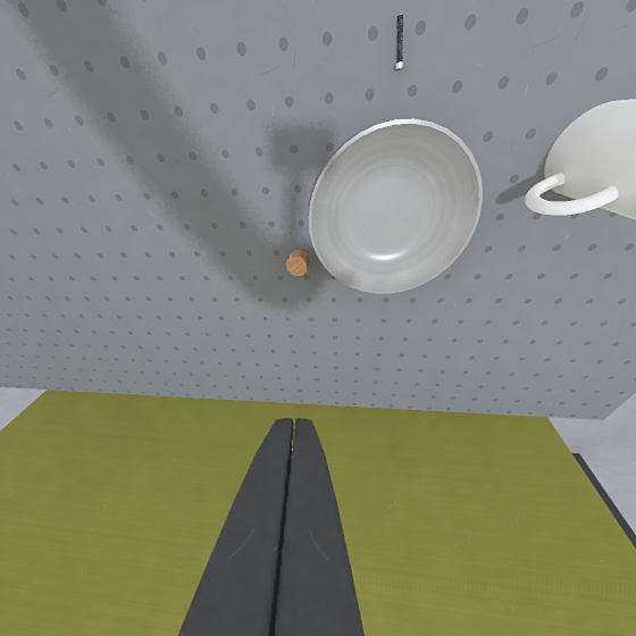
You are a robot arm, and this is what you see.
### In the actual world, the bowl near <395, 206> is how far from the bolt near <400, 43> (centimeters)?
12.2

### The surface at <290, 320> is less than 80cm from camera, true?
Yep.

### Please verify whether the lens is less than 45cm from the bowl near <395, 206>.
Yep.

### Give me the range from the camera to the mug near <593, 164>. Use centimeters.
19.2

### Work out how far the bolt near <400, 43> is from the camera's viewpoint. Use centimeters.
19.8

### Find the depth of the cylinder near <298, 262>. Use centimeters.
30.6

